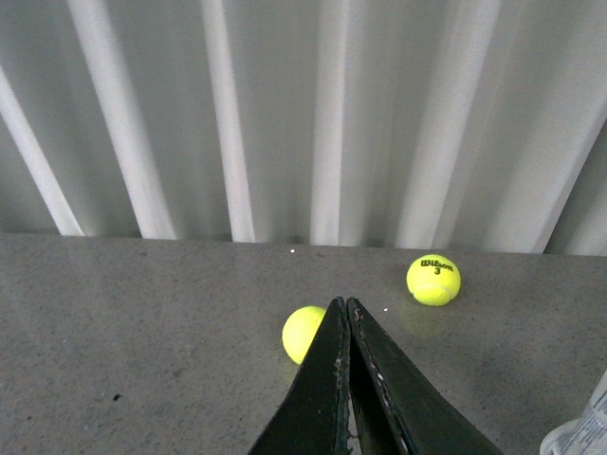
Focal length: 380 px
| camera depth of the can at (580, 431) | 12 in. |
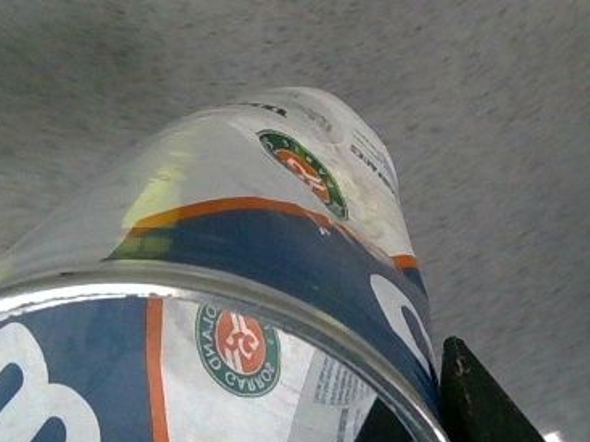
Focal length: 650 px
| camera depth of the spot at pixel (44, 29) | 14 in. |
